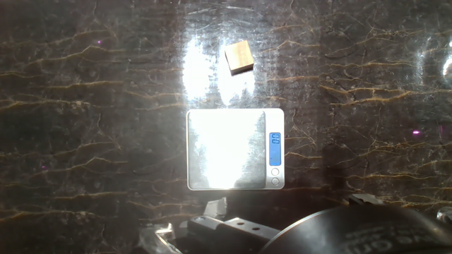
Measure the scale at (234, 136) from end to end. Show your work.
True span ≈ 12.6 cm
Edges: (187, 149), (283, 148)
Span in the image = √((283 − 187)² + (149 − 148)²) = 96 px
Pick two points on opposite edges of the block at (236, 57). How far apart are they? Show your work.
True span ≈ 2.9 cm
Edges: (228, 60), (251, 54)
Span in the image = √((251 − 228)² + (60 − 54)²) = 24 px
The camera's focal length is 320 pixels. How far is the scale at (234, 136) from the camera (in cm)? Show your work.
Distance = focal length × true span / span in the image = 320 × 12.6 / 96 = 42.0 cm
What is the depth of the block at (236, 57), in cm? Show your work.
Distance = focal length × true span / span in the image = 320 × 2.9 / 24 = 38.7 cm
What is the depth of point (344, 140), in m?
0.42
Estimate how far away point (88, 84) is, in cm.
42.3
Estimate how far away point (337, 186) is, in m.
0.42
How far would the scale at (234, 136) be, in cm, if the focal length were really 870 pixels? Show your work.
Distance = focal length × true span / span in the image = 870 × 12.6 / 96 = 114.2 cm
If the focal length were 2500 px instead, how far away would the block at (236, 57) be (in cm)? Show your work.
Distance = focal length × true span / span in the image = 2500 × 2.9 / 24 = 302.1 cm
